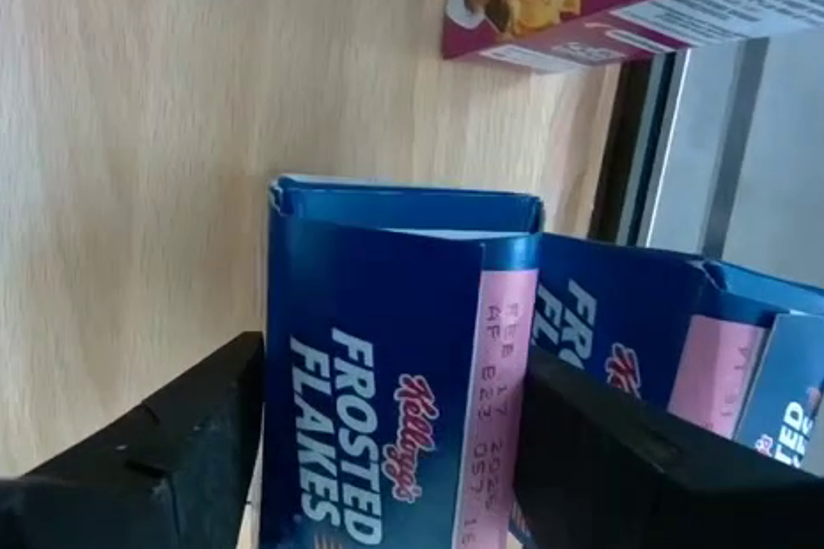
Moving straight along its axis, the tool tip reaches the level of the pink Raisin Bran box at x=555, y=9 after 0.066 meters.
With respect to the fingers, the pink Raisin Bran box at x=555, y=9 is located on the right.
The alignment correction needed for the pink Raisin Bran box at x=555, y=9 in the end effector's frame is 0.047 meters right and 0.065 meters up.
